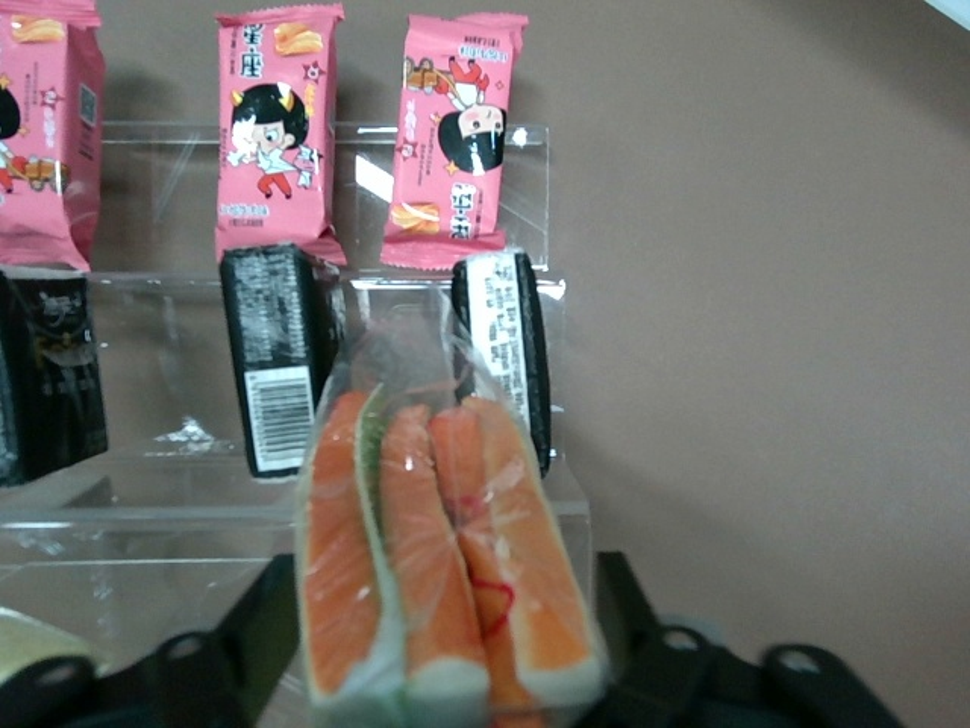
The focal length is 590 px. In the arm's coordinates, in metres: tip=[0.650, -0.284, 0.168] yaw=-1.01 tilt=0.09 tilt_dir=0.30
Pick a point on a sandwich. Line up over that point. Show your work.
Sandwich: pixel (431, 563)
Going straight down, the gripper lands at: (469, 447)
Offset right in the image ≈ -0.001 m
Offset up in the image ≈ 0.021 m, after correcting for the viewing angle (in raw pixels, the point is below the landing spot)
Image right, in the arm's axes = (cos(yaw), sin(yaw)) = (cos(-1.01), sin(-1.01)) = (0.532, -0.847)
Image up, in the arm's axes = (-sin(yaw), cos(yaw)) = (0.847, 0.532)
Move = offset right * image right + offset up * image up = -0.001 * (0.532, -0.847) + 0.021 * (0.847, 0.532) = (0.017, 0.012) m
Target = tip + move = (0.650, -0.284) + (0.017, 0.012) = (0.667, -0.272) m
Length of the move = sqrt(0.017^2 + 0.012^2) = 0.021 m
Lined up already (within 0.02 m)? 0.021 >= 0.02, so no
